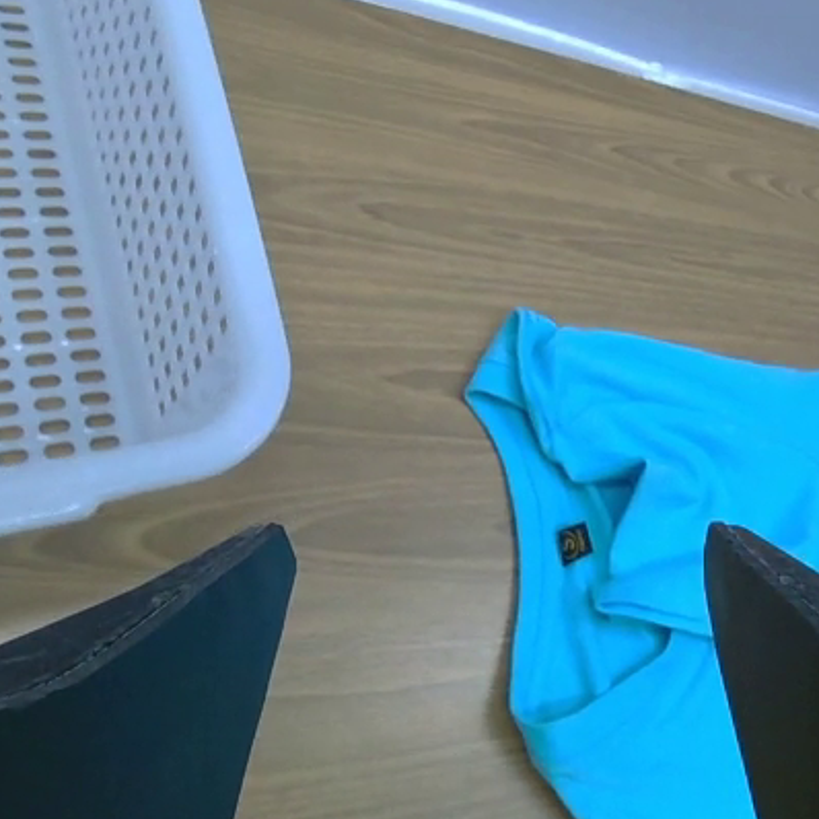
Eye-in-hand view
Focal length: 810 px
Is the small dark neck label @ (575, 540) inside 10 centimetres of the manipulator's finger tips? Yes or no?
no
